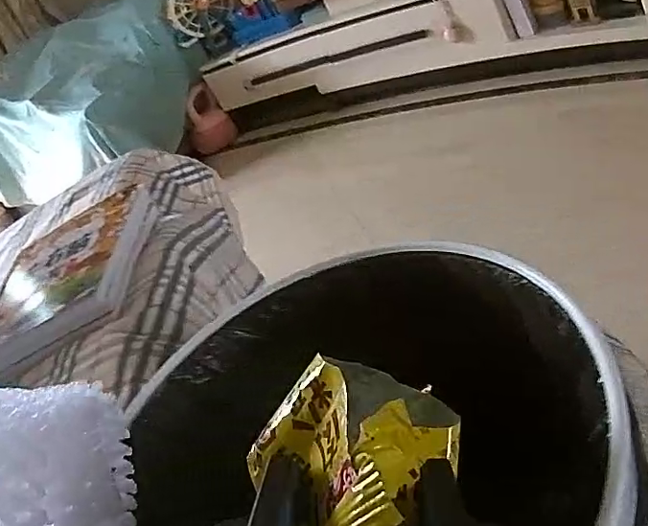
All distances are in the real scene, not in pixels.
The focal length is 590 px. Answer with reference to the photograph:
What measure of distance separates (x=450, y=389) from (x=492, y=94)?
1.449 metres

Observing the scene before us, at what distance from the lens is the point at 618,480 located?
118mm

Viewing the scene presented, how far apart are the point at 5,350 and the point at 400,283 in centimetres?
32.0

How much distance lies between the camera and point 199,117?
2.054 meters

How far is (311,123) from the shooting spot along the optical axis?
195.8 cm

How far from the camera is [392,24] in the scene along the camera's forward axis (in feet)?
5.166

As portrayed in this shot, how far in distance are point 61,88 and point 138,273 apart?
1844mm

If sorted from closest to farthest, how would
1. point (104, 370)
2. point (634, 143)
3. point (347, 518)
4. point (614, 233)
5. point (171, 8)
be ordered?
point (347, 518) → point (104, 370) → point (614, 233) → point (634, 143) → point (171, 8)

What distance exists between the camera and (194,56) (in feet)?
6.676

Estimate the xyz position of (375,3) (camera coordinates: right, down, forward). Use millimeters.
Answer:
(141, -760, 1600)

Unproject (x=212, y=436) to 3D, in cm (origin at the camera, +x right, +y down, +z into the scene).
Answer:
(-5.0, 7.6, 25.0)

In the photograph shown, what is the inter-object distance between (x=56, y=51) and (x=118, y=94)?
0.503m

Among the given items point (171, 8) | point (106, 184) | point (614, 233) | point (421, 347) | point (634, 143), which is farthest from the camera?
point (171, 8)

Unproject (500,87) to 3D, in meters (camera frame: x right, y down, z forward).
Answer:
(0.472, -0.484, 1.505)

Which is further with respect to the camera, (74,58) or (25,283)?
(74,58)

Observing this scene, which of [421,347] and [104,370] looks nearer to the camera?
[421,347]

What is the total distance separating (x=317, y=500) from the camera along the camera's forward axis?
0.113 m

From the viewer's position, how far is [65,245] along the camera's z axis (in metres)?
0.478

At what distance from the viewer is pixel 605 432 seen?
0.141 metres

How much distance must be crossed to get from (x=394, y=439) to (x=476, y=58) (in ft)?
5.211

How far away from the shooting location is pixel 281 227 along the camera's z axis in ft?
4.892

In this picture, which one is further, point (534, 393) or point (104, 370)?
point (104, 370)

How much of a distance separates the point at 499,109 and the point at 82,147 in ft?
4.319
